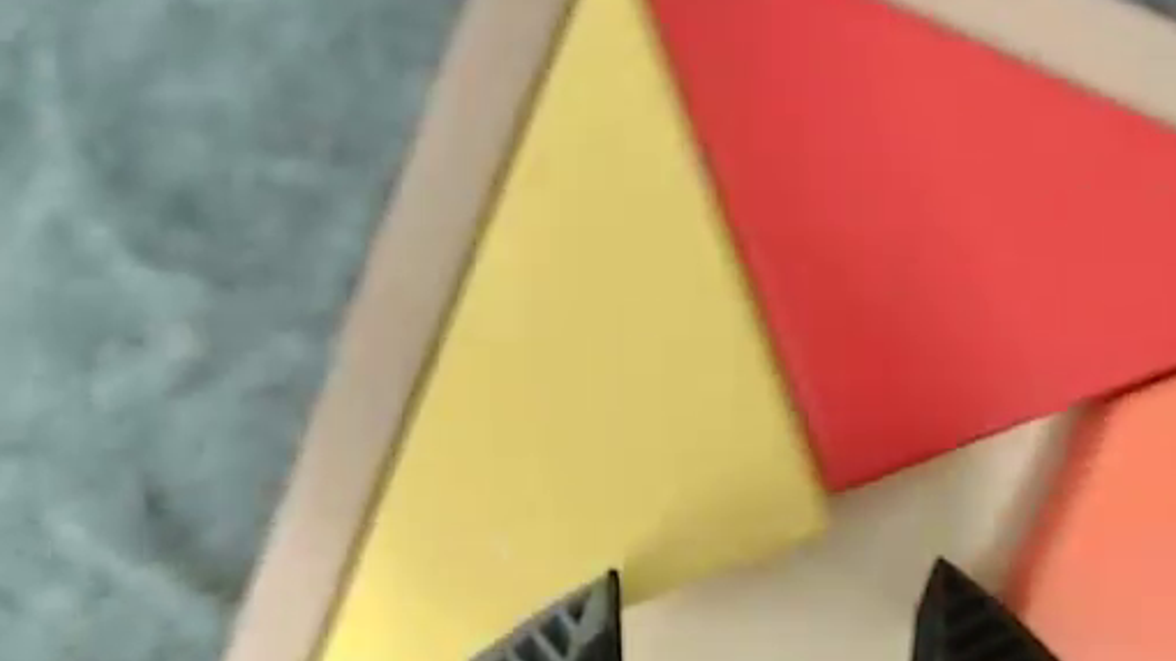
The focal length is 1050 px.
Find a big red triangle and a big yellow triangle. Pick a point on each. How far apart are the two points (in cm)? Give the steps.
Big red triangle: at (983, 248), depth ≈ 10.8 cm
Big yellow triangle: at (604, 421), depth ≈ 11.4 cm
Gap across the image ≈ 4.3 cm
Depth gap = 11.4 - 10.8 = 0.6 cm
Straight-line distance = sqrt(gap across the image^2 + depth gap^2) = sqrt(4.3^2 + 0.6^2) = 4.3 cm
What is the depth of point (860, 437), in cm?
11.3
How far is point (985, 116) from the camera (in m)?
0.10
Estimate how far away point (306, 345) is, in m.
0.12
